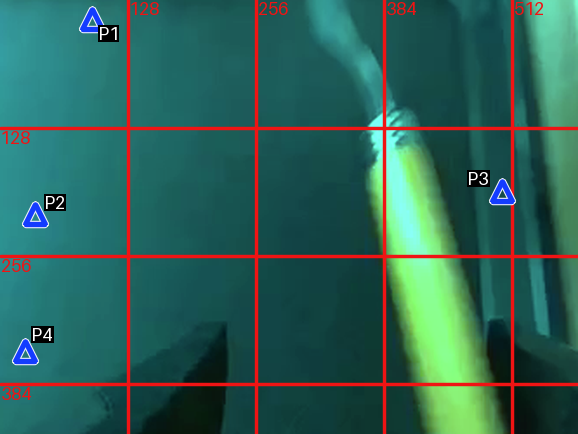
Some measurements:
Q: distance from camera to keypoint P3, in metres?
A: 0.209
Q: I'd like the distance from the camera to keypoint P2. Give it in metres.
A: 0.247
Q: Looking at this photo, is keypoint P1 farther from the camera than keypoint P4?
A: yes
